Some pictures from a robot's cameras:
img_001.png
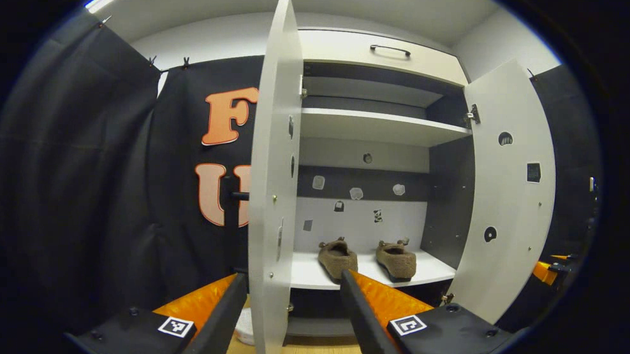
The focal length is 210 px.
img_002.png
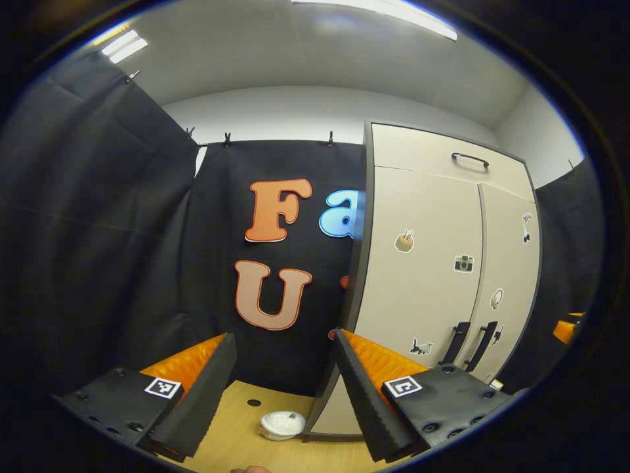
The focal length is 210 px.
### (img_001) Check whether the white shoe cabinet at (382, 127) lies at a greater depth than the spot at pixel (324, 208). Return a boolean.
false

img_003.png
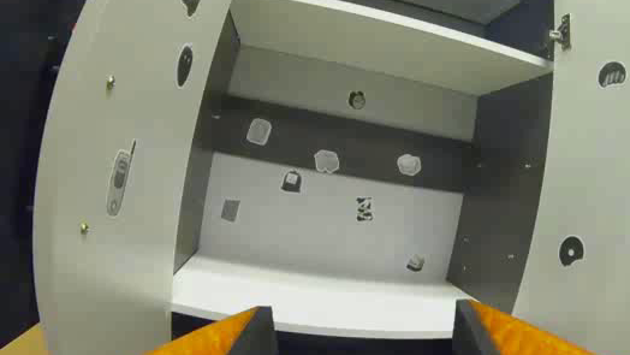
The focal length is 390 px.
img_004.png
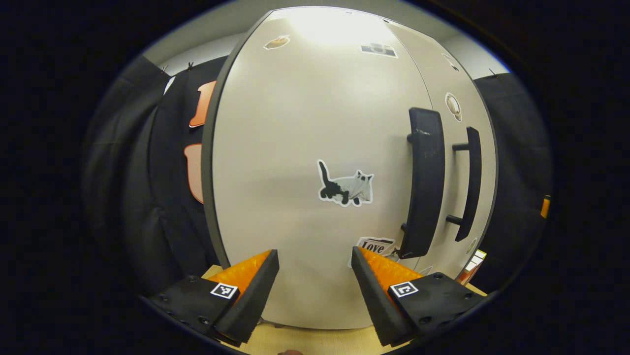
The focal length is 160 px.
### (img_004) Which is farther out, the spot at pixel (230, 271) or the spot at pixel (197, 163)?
the spot at pixel (197, 163)

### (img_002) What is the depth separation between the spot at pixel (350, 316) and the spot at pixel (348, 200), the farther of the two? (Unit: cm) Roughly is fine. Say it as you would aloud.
fifty-one centimetres

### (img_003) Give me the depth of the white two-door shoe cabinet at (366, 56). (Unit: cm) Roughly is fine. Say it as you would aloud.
sixty-five centimetres

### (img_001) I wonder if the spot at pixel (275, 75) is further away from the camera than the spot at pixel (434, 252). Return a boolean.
false

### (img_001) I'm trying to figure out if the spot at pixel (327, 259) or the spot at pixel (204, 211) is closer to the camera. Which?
the spot at pixel (327, 259)

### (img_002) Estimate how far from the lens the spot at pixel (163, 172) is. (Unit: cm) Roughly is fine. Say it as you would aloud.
seventy-one centimetres

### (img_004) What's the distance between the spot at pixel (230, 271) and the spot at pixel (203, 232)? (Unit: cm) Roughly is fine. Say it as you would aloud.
eighty centimetres

